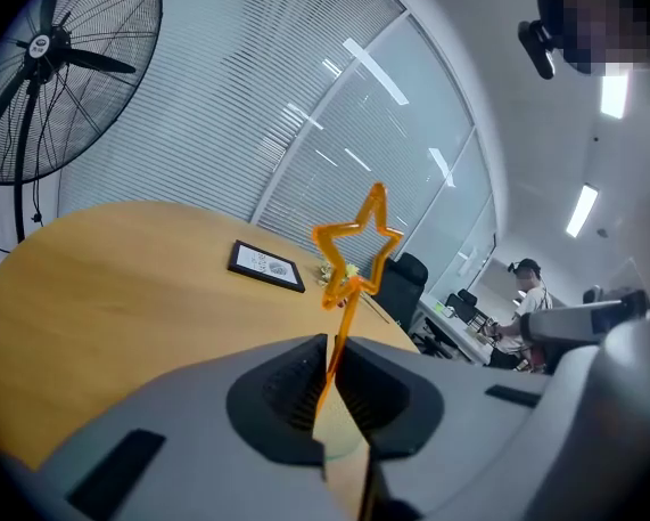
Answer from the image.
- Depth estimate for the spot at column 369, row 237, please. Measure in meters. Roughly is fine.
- 1.13 meters
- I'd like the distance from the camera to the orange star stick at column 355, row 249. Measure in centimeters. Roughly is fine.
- 113 centimeters
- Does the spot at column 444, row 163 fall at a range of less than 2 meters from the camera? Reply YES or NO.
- YES
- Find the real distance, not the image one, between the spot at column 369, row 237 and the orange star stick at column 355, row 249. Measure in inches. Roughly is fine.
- 5 inches
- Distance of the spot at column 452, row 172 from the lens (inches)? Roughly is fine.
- 45 inches
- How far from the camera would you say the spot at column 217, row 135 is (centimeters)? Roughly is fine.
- 54 centimeters
